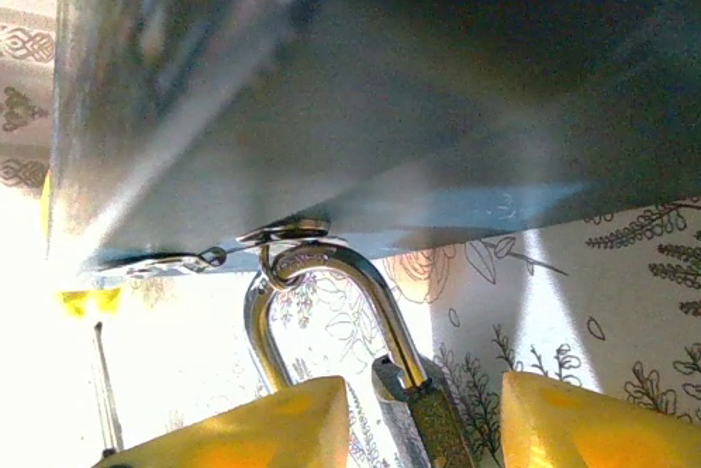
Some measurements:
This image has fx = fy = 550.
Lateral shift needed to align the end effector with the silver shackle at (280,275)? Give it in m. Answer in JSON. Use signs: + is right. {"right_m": -0.027}
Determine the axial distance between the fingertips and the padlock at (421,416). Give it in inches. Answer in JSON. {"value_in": 0.3}
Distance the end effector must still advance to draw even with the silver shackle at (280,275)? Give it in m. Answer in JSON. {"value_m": 0.017}
